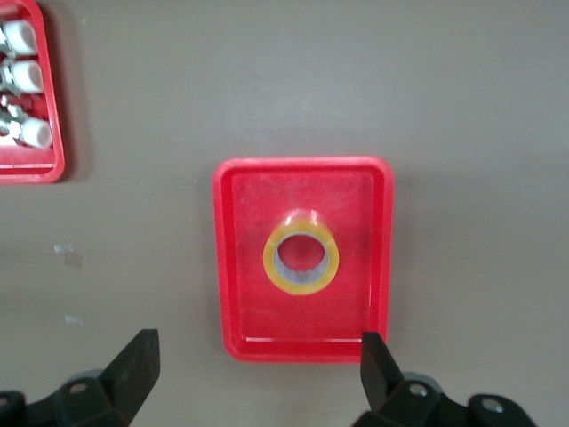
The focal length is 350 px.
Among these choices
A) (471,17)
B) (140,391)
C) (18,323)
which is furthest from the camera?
(18,323)

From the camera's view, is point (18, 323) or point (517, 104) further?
point (18, 323)

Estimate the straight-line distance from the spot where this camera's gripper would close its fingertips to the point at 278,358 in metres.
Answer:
0.432

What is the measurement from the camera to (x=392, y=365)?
0.121 meters

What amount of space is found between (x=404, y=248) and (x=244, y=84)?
349mm

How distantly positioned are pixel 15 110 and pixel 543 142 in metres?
0.767

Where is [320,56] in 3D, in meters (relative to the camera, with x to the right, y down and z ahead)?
(0.048, -0.227, 0.490)

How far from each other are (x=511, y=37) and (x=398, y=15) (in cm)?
15.9

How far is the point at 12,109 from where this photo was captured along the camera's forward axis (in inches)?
19.31

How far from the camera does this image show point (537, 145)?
0.498 meters

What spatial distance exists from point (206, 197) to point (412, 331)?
0.402 meters

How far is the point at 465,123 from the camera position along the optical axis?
49.7 cm

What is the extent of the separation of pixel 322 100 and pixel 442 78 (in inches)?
6.80

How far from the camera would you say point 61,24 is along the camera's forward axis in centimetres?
50.2

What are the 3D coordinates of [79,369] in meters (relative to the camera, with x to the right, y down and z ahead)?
(-0.379, 0.283, 0.623)

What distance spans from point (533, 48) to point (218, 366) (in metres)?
0.693

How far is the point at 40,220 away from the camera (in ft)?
1.861

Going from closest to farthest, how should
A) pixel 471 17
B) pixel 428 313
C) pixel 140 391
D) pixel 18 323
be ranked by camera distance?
pixel 140 391
pixel 471 17
pixel 428 313
pixel 18 323

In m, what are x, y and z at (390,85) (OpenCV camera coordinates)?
(0.150, -0.186, 0.493)

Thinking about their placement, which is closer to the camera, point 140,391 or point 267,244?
point 140,391

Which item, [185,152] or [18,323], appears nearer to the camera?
[185,152]

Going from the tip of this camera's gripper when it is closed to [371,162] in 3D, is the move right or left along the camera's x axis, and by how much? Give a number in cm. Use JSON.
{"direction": "right", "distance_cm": 13.1}

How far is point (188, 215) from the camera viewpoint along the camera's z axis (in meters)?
0.551

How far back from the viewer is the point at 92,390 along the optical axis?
0.348 feet

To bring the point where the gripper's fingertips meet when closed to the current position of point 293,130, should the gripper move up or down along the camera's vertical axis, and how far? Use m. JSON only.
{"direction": "up", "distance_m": 0.186}

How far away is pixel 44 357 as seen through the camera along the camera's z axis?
622 mm

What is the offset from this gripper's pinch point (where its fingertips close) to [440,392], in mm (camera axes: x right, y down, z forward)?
(59, -4, -57)
